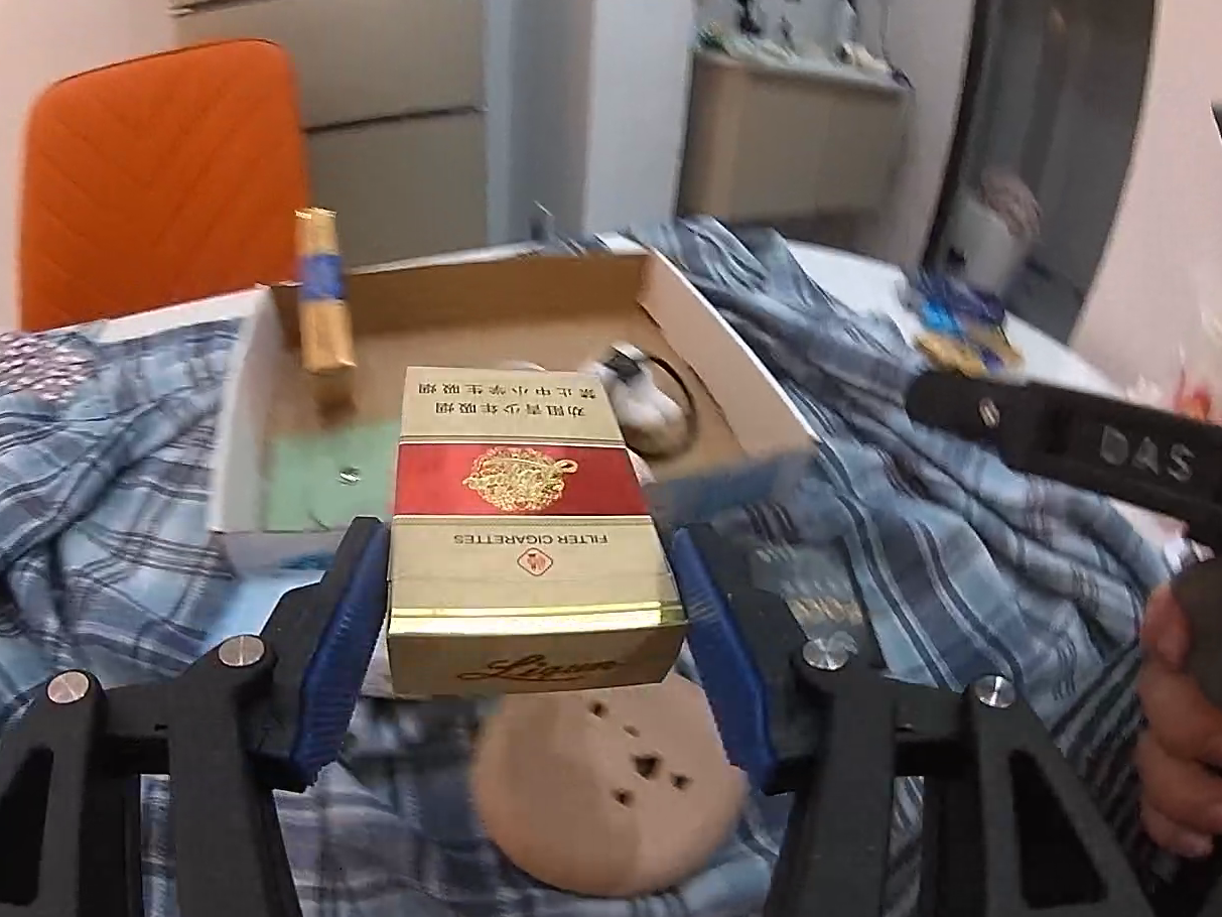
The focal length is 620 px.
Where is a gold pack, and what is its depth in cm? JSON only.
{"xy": [323, 305], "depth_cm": 26.7}
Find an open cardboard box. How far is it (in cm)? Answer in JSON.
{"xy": [716, 346], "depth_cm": 31.1}
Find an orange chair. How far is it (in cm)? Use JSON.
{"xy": [162, 184], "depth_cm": 52.8}
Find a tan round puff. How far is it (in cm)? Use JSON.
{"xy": [611, 799], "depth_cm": 14.3}
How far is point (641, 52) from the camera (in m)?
1.13
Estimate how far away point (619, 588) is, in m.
0.11
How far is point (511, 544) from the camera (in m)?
0.12
